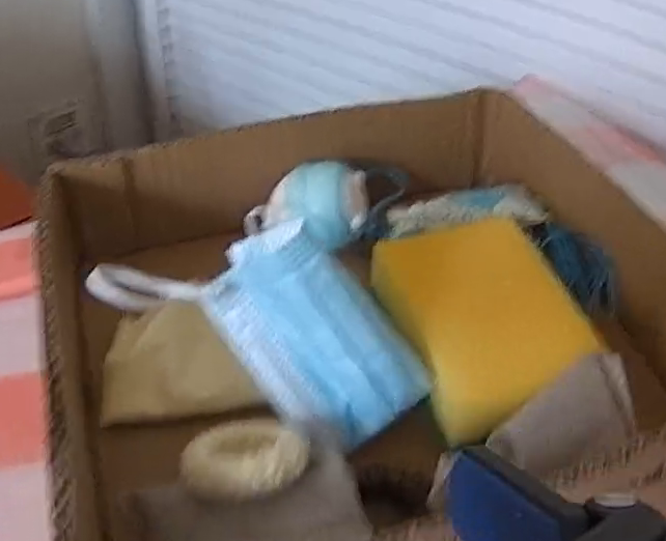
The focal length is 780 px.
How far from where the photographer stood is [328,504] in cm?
24.7

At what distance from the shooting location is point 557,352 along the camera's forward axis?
0.941ft

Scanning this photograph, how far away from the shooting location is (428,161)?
427 millimetres

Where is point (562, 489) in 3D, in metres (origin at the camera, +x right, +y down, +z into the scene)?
(0.065, 0.060, 0.203)

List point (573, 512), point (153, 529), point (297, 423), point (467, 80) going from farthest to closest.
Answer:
1. point (467, 80)
2. point (297, 423)
3. point (153, 529)
4. point (573, 512)

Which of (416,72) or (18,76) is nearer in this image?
(416,72)

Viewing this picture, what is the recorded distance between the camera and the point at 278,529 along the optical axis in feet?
0.787

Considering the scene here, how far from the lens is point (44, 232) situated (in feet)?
1.006

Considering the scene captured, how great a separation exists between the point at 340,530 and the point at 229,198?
20.5 cm

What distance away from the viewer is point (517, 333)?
0.966 feet

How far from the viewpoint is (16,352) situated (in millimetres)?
345

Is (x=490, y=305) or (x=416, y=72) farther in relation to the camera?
(x=416, y=72)

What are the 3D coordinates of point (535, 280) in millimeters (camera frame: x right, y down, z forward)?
(85, 4, 316)

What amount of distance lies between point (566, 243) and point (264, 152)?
15.7 cm

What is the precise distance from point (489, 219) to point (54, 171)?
0.667ft

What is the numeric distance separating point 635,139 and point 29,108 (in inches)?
29.10

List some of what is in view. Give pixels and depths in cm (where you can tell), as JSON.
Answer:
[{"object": "grey folded cloth", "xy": [265, 518], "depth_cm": 24.4}, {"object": "light blue pleated face mask", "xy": [316, 342], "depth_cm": 26.7}, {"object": "cream fluffy ring-shaped scrunchie", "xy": [246, 458]}]

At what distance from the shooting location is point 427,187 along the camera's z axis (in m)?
0.436
